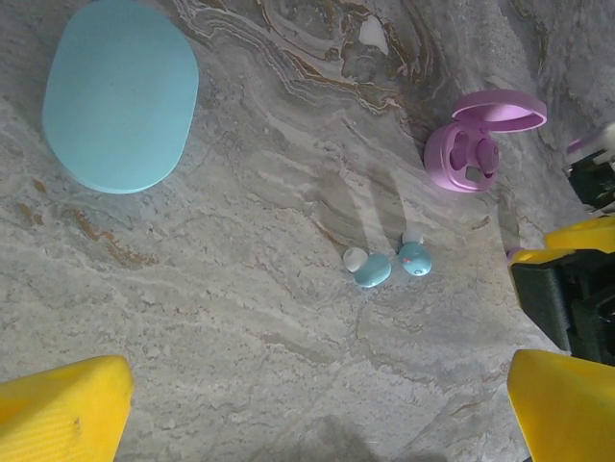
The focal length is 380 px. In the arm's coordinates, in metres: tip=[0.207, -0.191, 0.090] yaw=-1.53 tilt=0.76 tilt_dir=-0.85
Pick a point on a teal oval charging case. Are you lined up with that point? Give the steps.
Teal oval charging case: at (122, 84)
Spot straight below the gripper: (206, 315)
Gap right in the image ~ -0.037 m
Gap up in the image ~ 0.080 m
Image right, in the arm's axes = (cos(yaw), sin(yaw)) = (cos(-1.53), sin(-1.53)) = (0.041, -0.999)
Image up, in the arm's axes = (-sin(yaw), cos(yaw)) = (0.999, 0.041)
Move = gap right * image right + gap up * image up = -0.037 * (0.041, -0.999) + 0.080 * (0.999, 0.041) = (0.078, 0.040) m
Goal = tip + move = (0.207, -0.191) + (0.078, 0.040) = (0.285, -0.151) m
Distance to move = sqrt(0.078**2 + 0.040**2) = 0.088 m
Lined up (within 0.02 m)? 0.088 >= 0.02, so no
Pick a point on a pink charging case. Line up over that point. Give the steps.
Pink charging case: at (462, 154)
Spot straight below the gripper: (206, 315)
Gap right in the image ~ 0.151 m
Gap up in the image ~ 0.082 m
Image right, in the arm's axes = (cos(yaw), sin(yaw)) = (cos(-1.53), sin(-1.53)) = (0.041, -0.999)
Image up, in the arm's axes = (-sin(yaw), cos(yaw)) = (0.999, 0.041)
Move = gap right * image right + gap up * image up = 0.151 * (0.041, -0.999) + 0.082 * (0.999, 0.041) = (0.088, -0.147) m
Goal = tip + move = (0.207, -0.191) + (0.088, -0.147) = (0.295, -0.338) m
Distance to move = sqrt(0.088**2 + (-0.147)**2) = 0.171 m
Lined up to begin with (within 0.02 m)? 0.171 >= 0.02, so no
